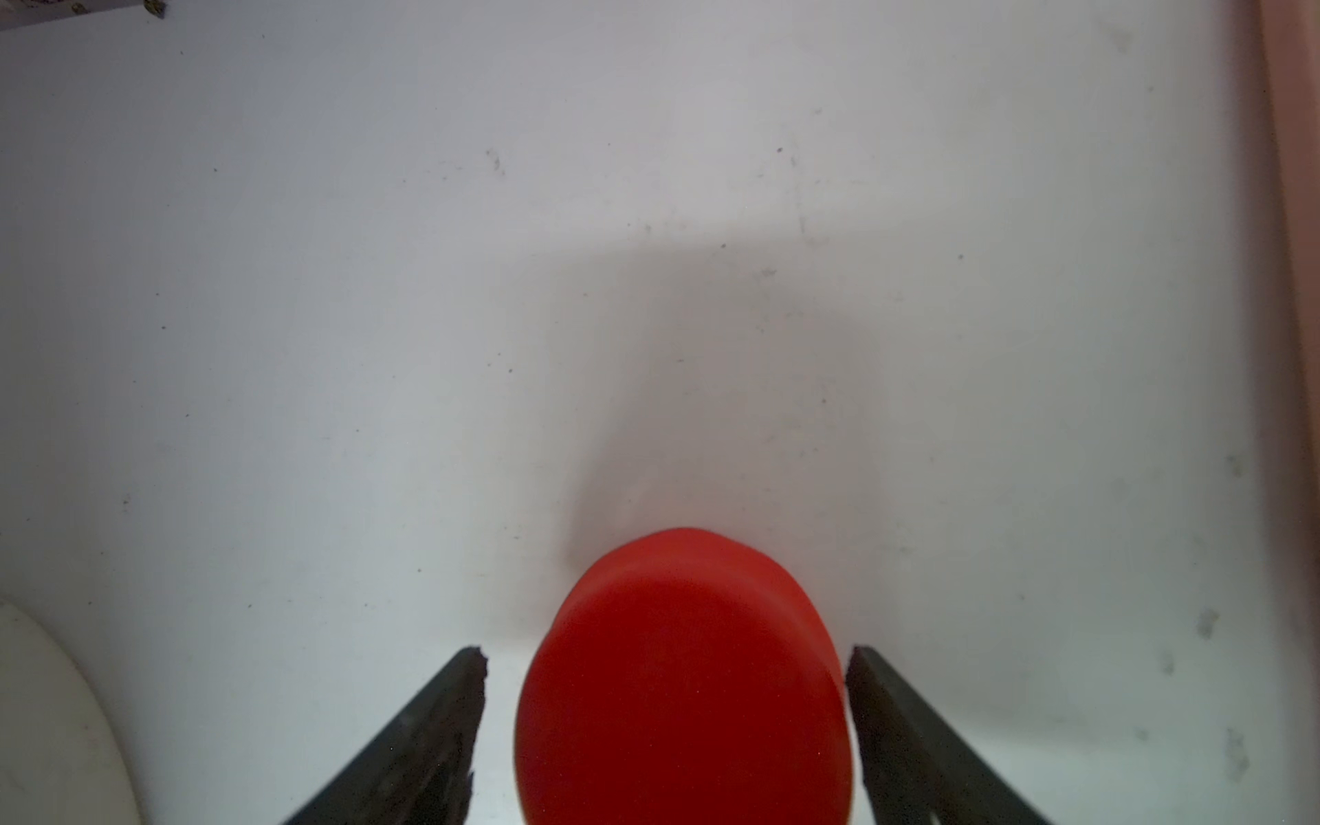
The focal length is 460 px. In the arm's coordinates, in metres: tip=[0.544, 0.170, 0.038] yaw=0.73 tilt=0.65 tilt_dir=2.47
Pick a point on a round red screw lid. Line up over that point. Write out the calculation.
Round red screw lid: pixel (685, 685)
Where the gripper would land: (665, 671)
Error right in the image ≈ 0.004 m
Error up in the image ≈ 0.000 m
Image right, in the arm's axes = (cos(yaw), sin(yaw)) = (cos(0.73), sin(0.73)) = (0.745, 0.667)
Image up, in the arm's axes = (-sin(yaw), cos(yaw)) = (-0.667, 0.745)
Move = error right × image right + error up × image up = 0.004 × (0.745, 0.667) + 0.000 × (-0.667, 0.745) = (0.003, 0.003) m
Target = tip + move = (0.544, 0.170) + (0.003, 0.003) = (0.547, 0.173) m
Length of the move = √(0.003² + 0.003²) = 0.004 m
Already lined up (within 0.02 m)? 0.004 < 0.02, so yes
